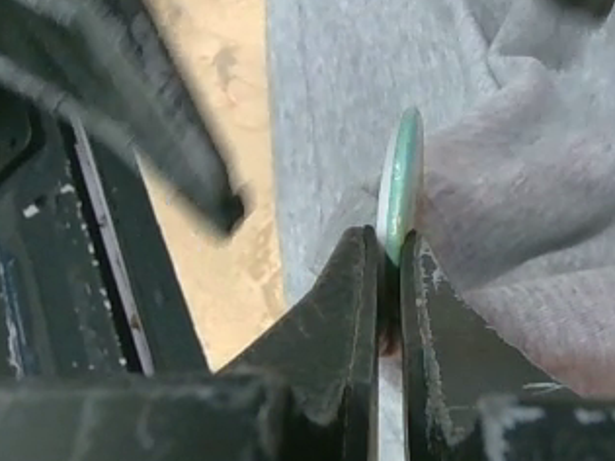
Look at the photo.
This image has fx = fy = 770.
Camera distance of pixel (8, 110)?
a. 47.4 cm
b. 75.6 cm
a
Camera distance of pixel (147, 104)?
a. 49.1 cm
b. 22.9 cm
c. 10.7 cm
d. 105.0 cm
c
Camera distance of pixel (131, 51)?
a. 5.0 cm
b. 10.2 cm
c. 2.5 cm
b
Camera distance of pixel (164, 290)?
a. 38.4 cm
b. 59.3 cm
a
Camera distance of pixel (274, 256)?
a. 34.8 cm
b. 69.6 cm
a
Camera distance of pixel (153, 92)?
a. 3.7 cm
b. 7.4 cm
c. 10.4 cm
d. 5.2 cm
c
